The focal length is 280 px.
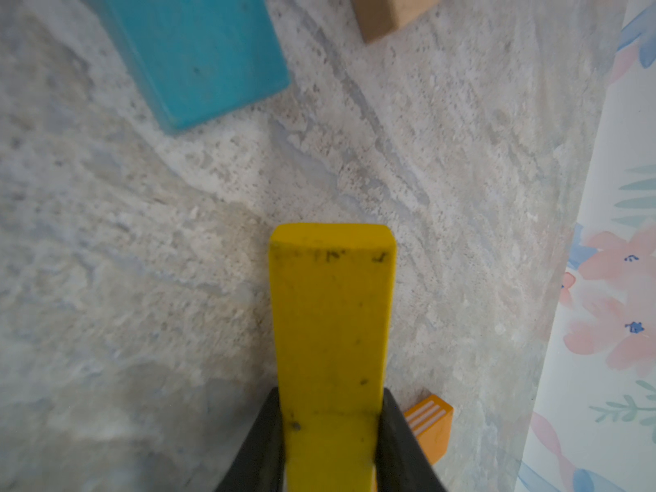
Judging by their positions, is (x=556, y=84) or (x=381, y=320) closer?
(x=381, y=320)

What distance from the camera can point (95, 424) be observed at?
6.8cm

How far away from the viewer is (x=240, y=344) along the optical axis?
0.09 metres

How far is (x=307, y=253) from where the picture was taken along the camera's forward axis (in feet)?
0.20

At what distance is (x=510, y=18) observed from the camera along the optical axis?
0.14m

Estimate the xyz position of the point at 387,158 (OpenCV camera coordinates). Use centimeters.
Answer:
(2.3, -3.2, 10.7)

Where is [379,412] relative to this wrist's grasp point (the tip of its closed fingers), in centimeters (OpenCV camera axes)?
(1.2, -0.6, -1.6)

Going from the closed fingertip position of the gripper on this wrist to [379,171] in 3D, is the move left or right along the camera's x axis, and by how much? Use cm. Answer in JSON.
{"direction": "right", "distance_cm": 1.7}

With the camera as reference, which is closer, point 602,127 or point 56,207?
point 56,207

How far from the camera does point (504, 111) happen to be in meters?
0.15

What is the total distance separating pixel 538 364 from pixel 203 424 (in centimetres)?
36.2

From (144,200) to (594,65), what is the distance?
0.34 metres

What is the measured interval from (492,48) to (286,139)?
0.12 metres

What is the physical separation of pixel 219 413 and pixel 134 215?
6.0cm

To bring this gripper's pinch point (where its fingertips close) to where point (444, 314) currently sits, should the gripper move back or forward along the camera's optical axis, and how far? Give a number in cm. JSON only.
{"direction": "forward", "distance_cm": 6.2}

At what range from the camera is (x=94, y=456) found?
2.71 inches

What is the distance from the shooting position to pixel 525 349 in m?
0.26

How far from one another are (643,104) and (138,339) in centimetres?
44.0

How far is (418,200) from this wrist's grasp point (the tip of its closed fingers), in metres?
0.09

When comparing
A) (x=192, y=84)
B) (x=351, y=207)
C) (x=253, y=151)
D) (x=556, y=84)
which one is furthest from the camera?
(x=556, y=84)

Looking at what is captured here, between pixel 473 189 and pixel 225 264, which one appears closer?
pixel 225 264

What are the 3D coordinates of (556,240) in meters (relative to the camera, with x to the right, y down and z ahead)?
(0.218, -0.005, 0.257)

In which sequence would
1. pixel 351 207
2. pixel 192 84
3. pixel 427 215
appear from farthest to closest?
pixel 427 215 > pixel 351 207 > pixel 192 84

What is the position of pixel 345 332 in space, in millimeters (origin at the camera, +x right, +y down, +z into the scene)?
(4, 20, 69)

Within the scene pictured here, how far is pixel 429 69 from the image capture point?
11.2cm

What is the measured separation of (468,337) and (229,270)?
16.8 cm

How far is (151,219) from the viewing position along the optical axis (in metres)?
0.07
